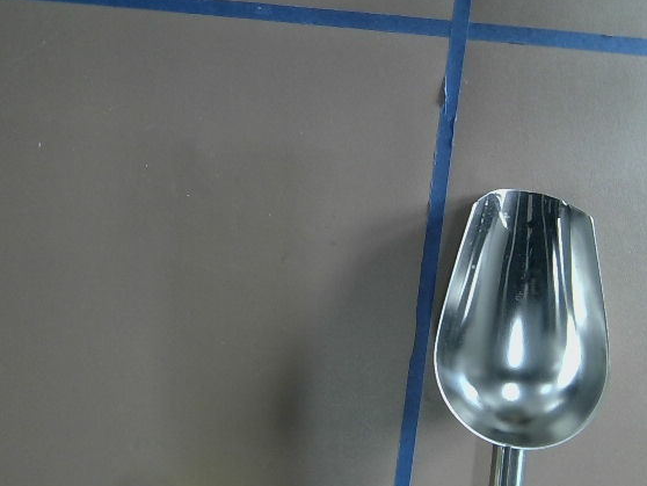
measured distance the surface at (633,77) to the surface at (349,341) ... 9.3 inches.
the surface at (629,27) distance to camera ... 12.4 inches.
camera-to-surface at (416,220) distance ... 13.1 inches.
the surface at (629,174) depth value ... 12.7 inches.
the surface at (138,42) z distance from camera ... 13.4 inches.
